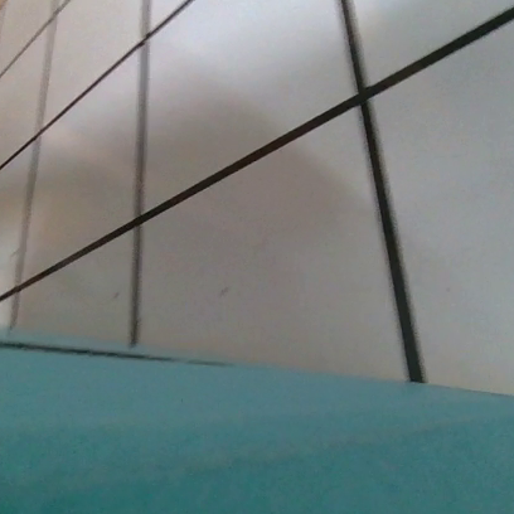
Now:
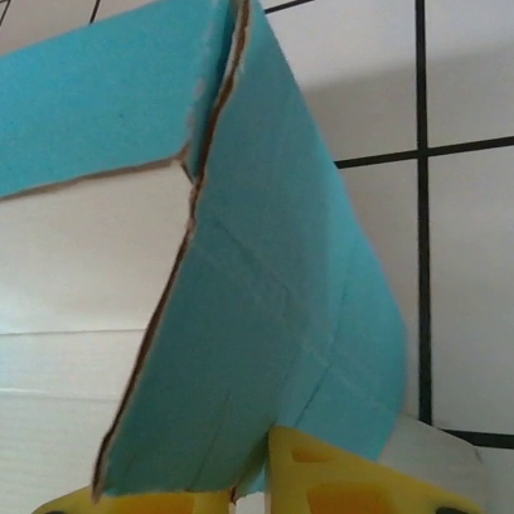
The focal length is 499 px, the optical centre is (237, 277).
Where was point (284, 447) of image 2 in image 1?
on the gripper
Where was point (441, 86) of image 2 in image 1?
[369, 7]
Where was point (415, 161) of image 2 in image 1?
[356, 110]
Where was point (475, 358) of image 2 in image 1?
[479, 350]
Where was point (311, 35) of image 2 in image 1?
[227, 12]
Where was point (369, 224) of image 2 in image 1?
[318, 206]
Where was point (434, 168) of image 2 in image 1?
[379, 110]
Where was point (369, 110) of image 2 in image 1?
[296, 69]
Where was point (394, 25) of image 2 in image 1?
out of view
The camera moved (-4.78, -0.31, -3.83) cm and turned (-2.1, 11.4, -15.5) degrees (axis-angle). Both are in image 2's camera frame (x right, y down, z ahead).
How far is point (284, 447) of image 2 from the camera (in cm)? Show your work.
Match in image 1: it moves with the camera, so can't triangulate
Depth: about 8.2 cm
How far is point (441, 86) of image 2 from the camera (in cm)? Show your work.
Match in image 1: (369, 7)
Lens distortion: small
Corrected for the turn = (369, 7) rotated by (2.1, -11.4, 15.5) degrees = (337, 27)
Parallax in x = 337 - 441 = -104 px
Pixels from centre = 337 - 237 = 100 px
Depth = (focal length * move right - pixels from centre * move ahead) / parallax = (499 * (-4.78) - 100 * (-3.83)) / (-104) = (-2385.22 - (-383)) / (-104) = -2002.22 / (-104) = 19.3 cm
